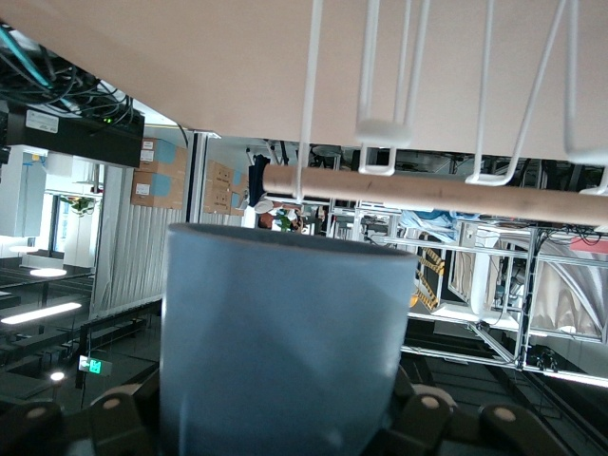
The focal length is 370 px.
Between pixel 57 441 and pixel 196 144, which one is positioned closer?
pixel 57 441

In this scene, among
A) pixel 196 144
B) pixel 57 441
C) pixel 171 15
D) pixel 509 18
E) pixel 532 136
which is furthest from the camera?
pixel 196 144

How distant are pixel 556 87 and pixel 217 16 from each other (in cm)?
39.2

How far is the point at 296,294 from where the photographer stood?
10.0cm

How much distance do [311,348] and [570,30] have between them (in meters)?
0.299

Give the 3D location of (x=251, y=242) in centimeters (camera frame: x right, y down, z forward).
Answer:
(-1.5, 0.3, 9.9)

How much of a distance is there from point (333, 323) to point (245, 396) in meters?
0.033

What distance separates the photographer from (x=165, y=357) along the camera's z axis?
11.1 centimetres

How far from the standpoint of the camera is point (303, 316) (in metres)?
0.100

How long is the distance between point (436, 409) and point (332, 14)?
0.338m

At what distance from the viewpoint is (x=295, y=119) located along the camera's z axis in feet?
2.260

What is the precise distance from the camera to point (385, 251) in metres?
0.129

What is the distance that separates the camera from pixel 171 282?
110mm

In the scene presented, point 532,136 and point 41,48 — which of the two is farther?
point 532,136

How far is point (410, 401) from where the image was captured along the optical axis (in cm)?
10.9

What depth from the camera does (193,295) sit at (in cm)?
10.7

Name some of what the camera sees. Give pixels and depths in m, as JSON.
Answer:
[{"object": "rod", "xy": [437, 194], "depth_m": 0.165}, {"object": "cup", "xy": [285, 342], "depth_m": 0.100}]

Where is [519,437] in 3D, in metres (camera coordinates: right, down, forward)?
(0.054, 0.052, 0.093)
